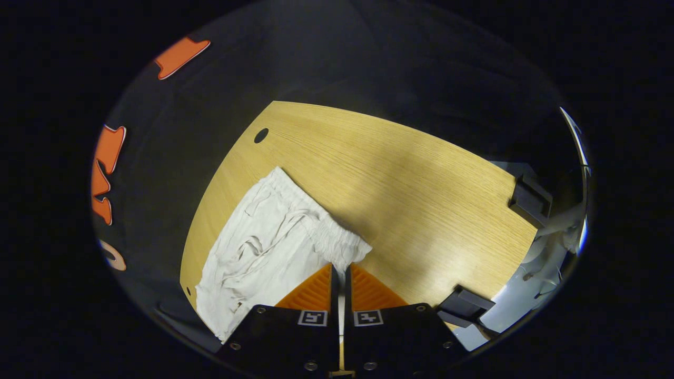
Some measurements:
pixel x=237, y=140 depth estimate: 500 mm
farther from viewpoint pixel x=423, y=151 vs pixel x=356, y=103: pixel x=356, y=103
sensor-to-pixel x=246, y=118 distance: 466 mm
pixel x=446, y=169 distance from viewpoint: 202 mm
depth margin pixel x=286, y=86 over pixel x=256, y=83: 61 mm
